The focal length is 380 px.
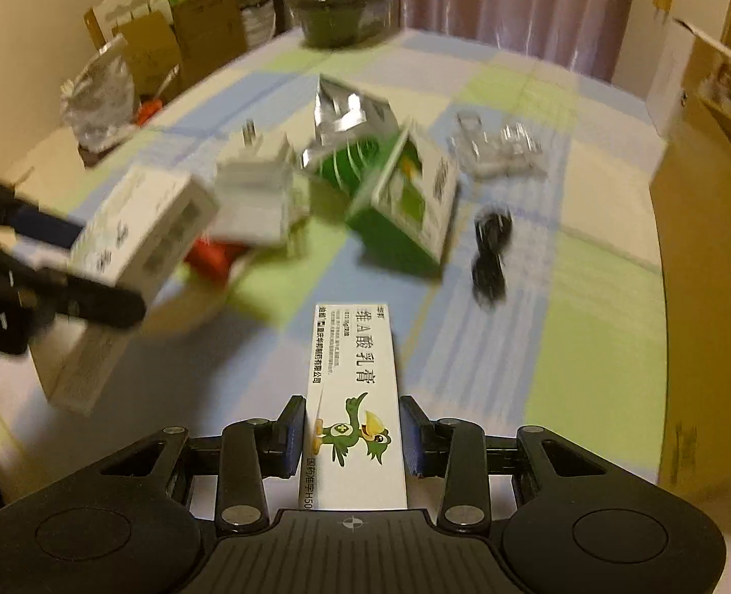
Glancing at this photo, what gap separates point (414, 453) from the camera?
10.1cm

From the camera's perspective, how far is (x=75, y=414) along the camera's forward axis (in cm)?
18.5

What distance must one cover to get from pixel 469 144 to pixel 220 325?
24.9 cm

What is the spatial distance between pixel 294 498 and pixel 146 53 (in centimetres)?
129.5

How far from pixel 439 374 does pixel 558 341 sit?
0.08m

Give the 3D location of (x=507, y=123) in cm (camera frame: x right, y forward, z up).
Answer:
(16.1, 37.8, 19.7)

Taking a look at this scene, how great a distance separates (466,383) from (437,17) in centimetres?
153.4

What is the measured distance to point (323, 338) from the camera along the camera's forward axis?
15.7 centimetres

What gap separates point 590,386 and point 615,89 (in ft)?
1.96

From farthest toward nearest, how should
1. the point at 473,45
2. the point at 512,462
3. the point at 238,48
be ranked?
1. the point at 238,48
2. the point at 473,45
3. the point at 512,462

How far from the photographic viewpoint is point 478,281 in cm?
23.5

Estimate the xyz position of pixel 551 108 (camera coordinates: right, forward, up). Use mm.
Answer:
(244, 411, 247)

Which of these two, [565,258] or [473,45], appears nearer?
[565,258]

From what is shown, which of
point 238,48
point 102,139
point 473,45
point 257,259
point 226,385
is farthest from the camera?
point 238,48

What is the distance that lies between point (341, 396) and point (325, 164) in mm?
179

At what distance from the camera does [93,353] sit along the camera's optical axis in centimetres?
13.6

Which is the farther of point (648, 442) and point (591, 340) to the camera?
point (591, 340)

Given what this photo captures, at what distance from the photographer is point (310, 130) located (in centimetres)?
36.5

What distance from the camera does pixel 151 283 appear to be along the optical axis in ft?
0.51

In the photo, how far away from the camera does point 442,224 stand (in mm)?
244

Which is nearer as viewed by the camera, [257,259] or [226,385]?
[226,385]

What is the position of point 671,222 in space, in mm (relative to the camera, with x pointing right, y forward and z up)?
(270, 252, 69)

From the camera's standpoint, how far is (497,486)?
0.15 meters
